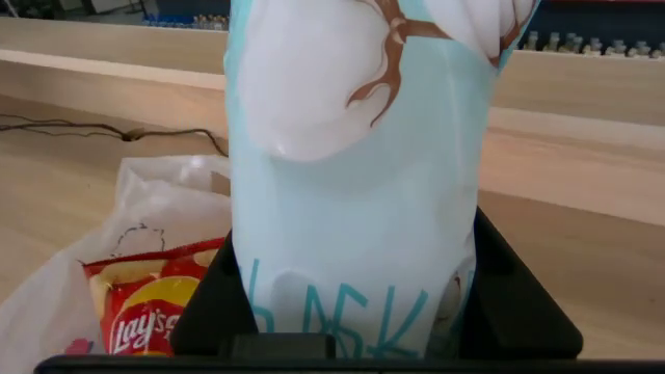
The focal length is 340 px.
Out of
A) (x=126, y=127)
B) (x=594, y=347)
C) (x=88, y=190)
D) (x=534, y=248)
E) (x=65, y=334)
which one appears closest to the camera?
(x=65, y=334)

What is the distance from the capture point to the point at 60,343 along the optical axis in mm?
248

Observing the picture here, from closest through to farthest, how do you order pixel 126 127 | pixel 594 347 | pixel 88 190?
1. pixel 594 347
2. pixel 88 190
3. pixel 126 127

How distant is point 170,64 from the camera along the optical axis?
433 mm

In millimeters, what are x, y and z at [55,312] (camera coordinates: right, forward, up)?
(-208, 253, -95)

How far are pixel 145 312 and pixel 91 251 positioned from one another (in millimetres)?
105

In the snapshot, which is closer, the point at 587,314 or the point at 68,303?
the point at 68,303

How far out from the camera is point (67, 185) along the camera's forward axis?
54.6 centimetres

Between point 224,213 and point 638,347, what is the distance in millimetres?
422

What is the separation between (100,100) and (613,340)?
875 mm

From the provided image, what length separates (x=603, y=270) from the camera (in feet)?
1.26

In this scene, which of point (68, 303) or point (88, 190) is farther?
point (88, 190)

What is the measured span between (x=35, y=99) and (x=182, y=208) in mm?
699

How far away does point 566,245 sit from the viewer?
0.41m

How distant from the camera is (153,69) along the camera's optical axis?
0.43m

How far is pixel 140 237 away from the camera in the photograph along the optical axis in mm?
318

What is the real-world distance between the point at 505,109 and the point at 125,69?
45.7 cm

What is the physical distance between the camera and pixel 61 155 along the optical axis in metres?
0.62

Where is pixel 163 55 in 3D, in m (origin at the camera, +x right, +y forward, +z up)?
(-0.233, 0.468, 0.179)

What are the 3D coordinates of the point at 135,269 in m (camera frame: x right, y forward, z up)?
(-0.157, 0.270, -0.067)

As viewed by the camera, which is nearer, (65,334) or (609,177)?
(65,334)

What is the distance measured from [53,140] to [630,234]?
956 mm

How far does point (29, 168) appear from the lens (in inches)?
23.16
